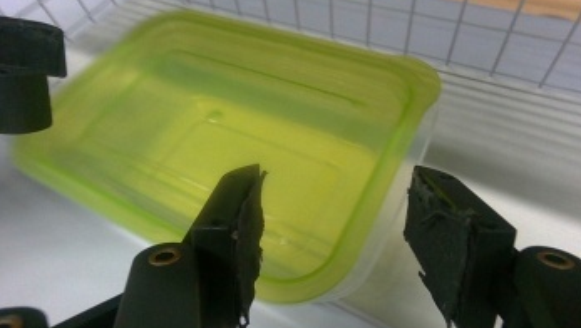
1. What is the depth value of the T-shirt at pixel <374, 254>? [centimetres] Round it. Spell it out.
T-shirt not visible
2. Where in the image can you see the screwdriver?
not in the image
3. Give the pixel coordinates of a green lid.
<230, 136>
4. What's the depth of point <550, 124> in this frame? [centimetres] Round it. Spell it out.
eighteen centimetres
